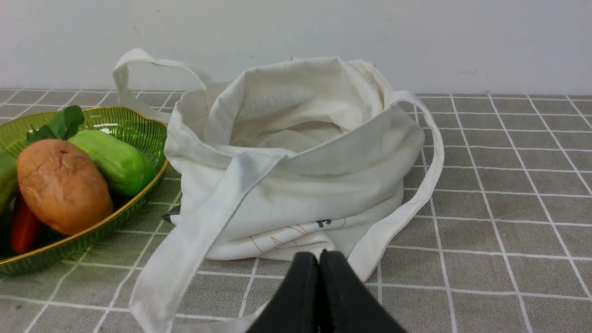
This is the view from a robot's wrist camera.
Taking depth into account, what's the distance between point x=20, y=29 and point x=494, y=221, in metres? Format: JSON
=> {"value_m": 0.626}
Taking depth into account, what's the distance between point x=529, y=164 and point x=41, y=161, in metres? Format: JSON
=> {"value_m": 0.448}
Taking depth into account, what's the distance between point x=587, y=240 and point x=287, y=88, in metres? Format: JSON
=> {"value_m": 0.293}
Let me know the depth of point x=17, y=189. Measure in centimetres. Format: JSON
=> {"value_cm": 33.2}
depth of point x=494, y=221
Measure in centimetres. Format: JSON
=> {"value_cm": 36.8}
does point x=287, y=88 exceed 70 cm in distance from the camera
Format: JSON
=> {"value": false}
